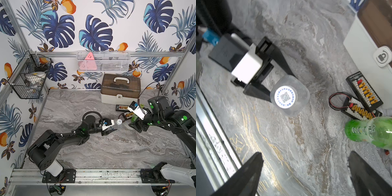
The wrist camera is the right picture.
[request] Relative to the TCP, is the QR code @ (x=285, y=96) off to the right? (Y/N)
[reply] N
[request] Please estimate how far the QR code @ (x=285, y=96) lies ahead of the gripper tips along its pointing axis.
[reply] 7.2 cm
